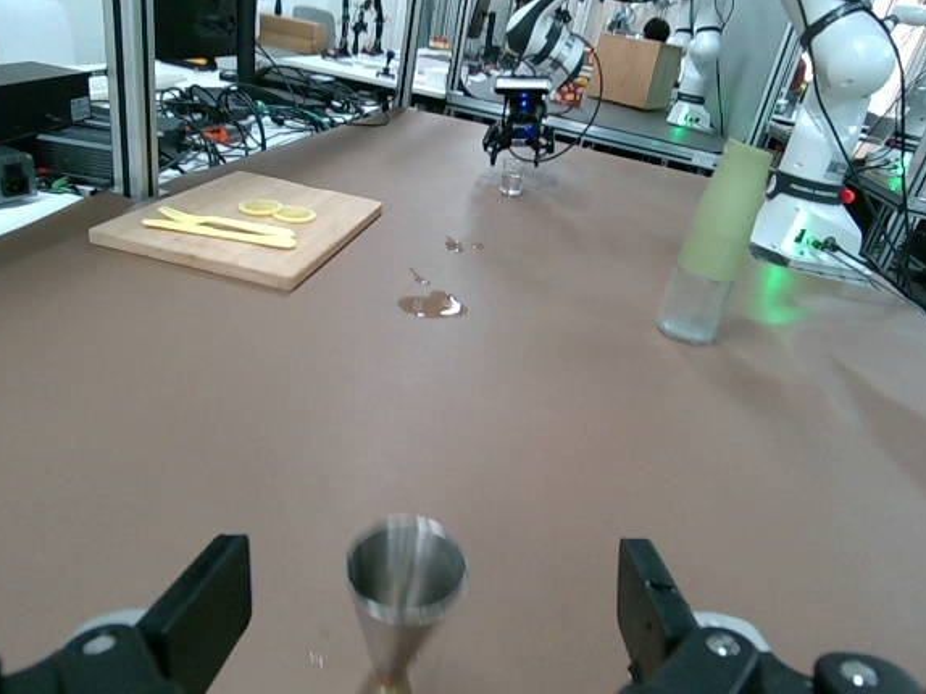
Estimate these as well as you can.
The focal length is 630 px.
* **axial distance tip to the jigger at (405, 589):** 88mm
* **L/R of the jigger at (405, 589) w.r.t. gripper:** left
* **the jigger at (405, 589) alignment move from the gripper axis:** left: 19mm and down: 60mm
